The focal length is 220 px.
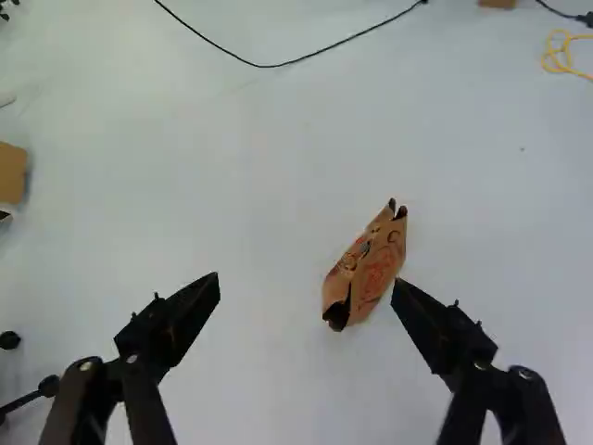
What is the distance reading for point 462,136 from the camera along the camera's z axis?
999mm

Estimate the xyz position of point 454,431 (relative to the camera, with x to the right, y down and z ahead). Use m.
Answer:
(0.055, 0.074, 0.078)

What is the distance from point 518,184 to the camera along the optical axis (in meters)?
0.896

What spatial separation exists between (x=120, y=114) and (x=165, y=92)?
32.1 centimetres

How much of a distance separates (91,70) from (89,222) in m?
1.370

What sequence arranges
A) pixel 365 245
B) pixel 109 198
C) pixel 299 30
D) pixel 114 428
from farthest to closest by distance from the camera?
1. pixel 299 30
2. pixel 109 198
3. pixel 114 428
4. pixel 365 245

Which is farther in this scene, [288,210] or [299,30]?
[299,30]

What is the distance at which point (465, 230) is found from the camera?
2.836ft

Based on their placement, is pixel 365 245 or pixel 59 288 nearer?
pixel 365 245

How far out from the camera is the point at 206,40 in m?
1.468

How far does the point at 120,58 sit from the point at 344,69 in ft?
5.581

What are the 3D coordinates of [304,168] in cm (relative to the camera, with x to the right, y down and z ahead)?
(0.2, -30.7, 106.7)

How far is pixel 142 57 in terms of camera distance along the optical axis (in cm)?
157.9

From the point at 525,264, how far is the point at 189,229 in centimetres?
140.2

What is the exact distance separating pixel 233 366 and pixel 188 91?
1.565m

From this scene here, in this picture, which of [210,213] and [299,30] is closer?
[210,213]

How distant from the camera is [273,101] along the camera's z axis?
124.2 centimetres

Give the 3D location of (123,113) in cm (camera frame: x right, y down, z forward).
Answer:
(-116.2, -76.1, 140.1)

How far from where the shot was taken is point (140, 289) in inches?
38.77

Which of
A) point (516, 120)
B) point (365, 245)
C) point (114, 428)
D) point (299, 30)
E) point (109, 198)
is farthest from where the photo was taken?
point (299, 30)

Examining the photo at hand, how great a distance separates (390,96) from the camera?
113.2cm

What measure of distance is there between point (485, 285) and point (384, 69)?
1.189 meters

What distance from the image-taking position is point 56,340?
962 mm
